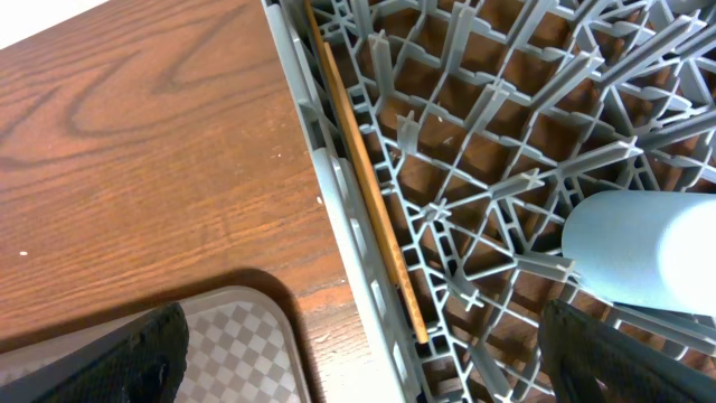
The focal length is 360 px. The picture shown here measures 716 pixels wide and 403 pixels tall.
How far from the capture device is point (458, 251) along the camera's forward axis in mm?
279

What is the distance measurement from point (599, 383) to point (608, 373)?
1.1 centimetres

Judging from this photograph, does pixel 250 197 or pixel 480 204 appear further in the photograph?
pixel 250 197

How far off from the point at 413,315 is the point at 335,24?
9.38 inches

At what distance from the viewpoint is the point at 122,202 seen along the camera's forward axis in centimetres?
33.4

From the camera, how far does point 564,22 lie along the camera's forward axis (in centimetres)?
28.4

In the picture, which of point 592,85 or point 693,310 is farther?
point 592,85

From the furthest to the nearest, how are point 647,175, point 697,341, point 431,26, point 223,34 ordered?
point 223,34 → point 431,26 → point 647,175 → point 697,341

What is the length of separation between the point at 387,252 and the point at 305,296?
84 mm

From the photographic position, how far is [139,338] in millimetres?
75

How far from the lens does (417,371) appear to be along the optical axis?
0.254m

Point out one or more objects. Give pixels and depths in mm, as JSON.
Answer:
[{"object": "rack", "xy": [481, 146], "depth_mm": 290}, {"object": "pale-blue cup", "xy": [642, 246], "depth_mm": 181}]

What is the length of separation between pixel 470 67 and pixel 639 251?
0.594 ft

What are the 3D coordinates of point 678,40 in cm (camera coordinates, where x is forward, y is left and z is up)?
(20.4, -18.4, 9.0)

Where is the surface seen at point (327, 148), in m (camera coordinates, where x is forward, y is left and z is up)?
(0.209, 0.016, 0.030)

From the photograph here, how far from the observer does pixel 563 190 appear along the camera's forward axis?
0.859 feet

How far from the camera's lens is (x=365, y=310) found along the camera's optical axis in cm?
19.5

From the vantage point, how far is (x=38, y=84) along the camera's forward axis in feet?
1.170
